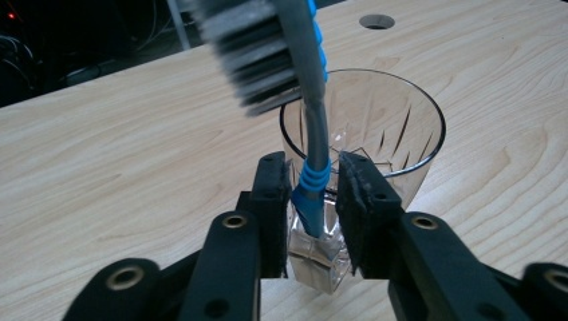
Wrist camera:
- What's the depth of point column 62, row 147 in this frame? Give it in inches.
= 11.1
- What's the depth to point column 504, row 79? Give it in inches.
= 12.4
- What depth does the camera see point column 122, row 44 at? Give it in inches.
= 54.0
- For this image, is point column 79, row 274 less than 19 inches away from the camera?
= Yes
